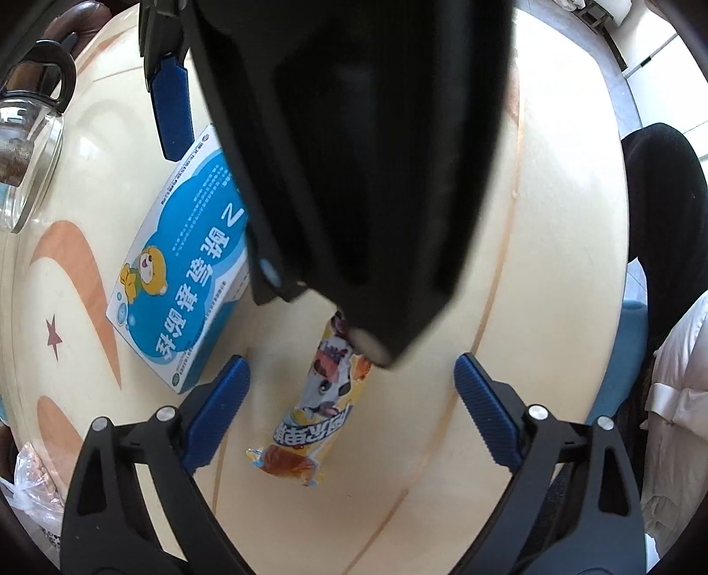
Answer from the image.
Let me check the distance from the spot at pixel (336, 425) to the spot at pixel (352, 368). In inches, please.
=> About 1.0 in
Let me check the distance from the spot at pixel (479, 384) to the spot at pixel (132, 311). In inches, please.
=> About 6.0 in
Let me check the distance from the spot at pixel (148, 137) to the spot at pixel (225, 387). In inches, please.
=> About 6.4 in
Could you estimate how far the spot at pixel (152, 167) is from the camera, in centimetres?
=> About 11.9 cm
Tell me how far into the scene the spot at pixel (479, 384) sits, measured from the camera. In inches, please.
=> About 3.5 in
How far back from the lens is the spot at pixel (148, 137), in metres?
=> About 0.120 m
